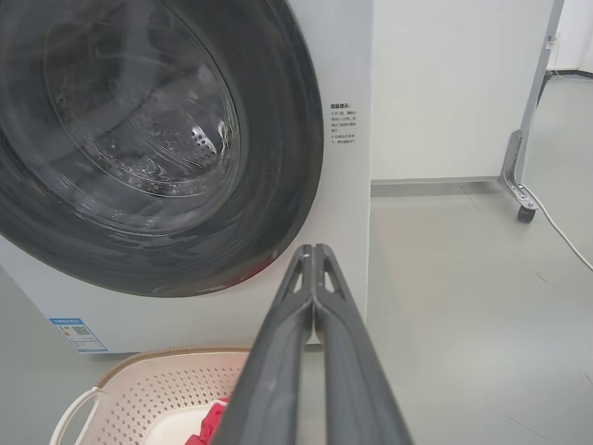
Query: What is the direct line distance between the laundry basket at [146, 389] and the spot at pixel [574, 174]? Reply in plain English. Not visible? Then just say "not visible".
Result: Straight-line distance, the laundry basket at [146, 389] to the spot at pixel [574, 174]: 1.586 m.
